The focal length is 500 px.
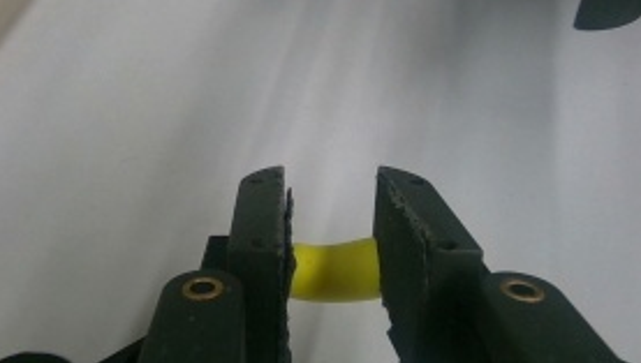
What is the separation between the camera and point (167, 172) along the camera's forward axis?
0.148 m

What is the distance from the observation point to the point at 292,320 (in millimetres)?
133

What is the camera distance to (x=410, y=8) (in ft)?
0.638

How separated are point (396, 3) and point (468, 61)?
0.036 meters

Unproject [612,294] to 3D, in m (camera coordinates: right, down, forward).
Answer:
(0.083, 0.032, 0.148)

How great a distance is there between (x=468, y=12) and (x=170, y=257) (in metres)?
0.144

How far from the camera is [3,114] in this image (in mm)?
151

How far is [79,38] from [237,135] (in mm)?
68

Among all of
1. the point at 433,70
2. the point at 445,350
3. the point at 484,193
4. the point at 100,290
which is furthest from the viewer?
the point at 433,70

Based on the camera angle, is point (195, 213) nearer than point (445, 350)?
No

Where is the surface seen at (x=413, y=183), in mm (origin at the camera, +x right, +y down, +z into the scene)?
(17, 0, 95)

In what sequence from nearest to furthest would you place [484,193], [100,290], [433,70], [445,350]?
[445,350]
[100,290]
[484,193]
[433,70]

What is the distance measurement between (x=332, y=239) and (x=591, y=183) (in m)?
0.087

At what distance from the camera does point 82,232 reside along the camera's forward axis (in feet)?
0.447

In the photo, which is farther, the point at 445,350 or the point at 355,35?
the point at 355,35

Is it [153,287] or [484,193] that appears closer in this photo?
[153,287]

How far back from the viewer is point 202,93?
164 millimetres

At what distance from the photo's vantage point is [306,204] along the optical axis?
149mm

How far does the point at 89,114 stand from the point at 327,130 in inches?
3.00

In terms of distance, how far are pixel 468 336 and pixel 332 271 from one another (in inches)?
0.93

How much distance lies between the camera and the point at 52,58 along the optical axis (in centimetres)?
16.3

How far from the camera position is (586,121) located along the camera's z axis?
17.7cm

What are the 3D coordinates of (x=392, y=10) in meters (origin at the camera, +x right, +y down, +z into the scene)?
(0.027, -0.065, 0.193)
